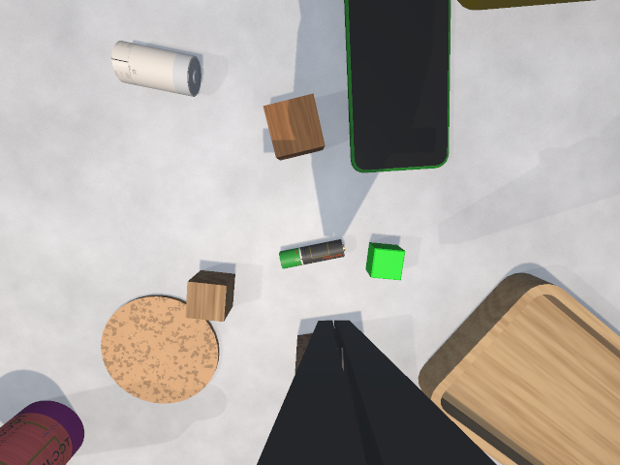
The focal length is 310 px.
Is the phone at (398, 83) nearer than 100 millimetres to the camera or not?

Nope

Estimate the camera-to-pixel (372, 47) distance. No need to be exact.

Approx. 218 millimetres

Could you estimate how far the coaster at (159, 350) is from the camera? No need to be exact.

Approx. 261 millimetres

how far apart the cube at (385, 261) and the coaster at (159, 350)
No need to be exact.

Approx. 202 millimetres

